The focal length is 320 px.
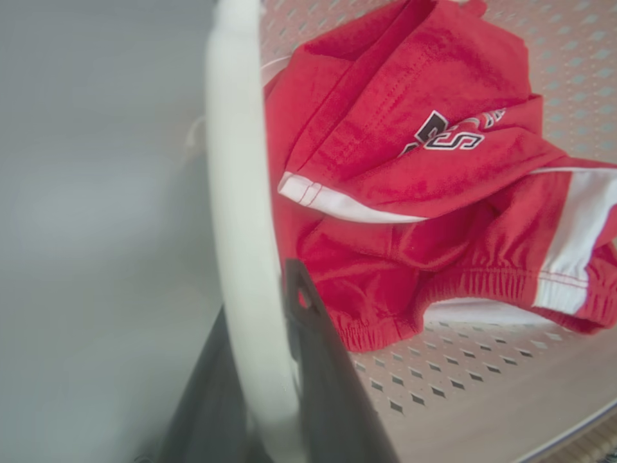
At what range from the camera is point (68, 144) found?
242 millimetres

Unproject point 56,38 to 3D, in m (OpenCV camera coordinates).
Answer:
(-0.226, -0.176, 0.263)

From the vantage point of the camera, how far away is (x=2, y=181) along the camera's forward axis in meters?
0.225

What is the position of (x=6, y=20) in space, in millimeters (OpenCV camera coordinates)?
(-274, -194, 256)

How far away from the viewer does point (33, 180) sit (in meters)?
0.229

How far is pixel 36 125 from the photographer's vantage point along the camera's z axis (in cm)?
24.8

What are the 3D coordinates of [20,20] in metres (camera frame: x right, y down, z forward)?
(-0.263, -0.195, 0.260)

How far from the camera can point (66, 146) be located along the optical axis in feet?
0.790

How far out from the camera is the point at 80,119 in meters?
0.248

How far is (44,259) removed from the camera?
21.9 centimetres

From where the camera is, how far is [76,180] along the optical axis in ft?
0.757

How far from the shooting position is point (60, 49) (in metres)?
0.259
